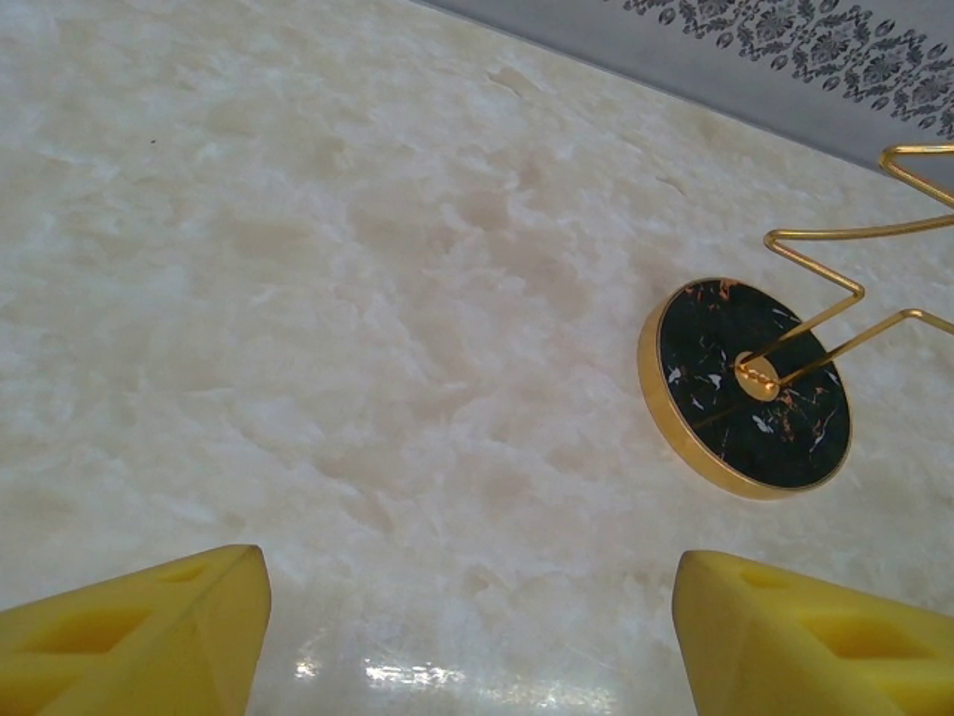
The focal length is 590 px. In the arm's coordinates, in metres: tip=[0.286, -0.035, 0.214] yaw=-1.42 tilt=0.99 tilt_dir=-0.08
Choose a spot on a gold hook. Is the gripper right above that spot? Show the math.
Gold hook: pixel (889, 157)
Where the gripper would land: (319, 642)
Offset right in the image ≈ 0.185 m
Offset up in the image ≈ 0.174 m
Image right, in the arm's axes = (cos(yaw), sin(yaw)) = (cos(-1.42), sin(-1.42)) = (0.150, -0.989)
Image up, in the arm's axes = (-sin(yaw), cos(yaw)) = (0.989, 0.150)
Move = offset right · image right + offset up · image up = 0.185 · (0.150, -0.989) + 0.174 · (0.989, 0.150) = (0.200, -0.157) m
New position = tip + move = (0.286, -0.035) + (0.200, -0.157) = (0.486, -0.192) m
Length of the move = √(0.200² + (-0.157)²) = 0.254 m
Lined up (within 0.02 m)? 0.254 ≥ 0.02, so no
